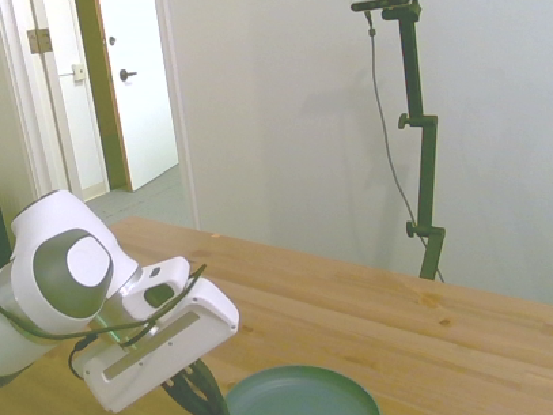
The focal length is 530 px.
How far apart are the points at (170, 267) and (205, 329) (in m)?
0.080
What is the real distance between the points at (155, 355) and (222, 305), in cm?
10.0
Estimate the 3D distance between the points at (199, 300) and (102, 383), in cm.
16.3
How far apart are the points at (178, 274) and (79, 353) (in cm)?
16.9
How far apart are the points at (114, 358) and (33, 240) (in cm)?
18.9
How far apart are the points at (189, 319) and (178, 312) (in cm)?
1.5
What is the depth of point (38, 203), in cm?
57.4
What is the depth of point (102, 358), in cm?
62.2
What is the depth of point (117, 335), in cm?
58.5
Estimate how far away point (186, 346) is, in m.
0.608
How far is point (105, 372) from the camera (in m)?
0.629
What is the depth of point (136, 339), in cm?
59.8
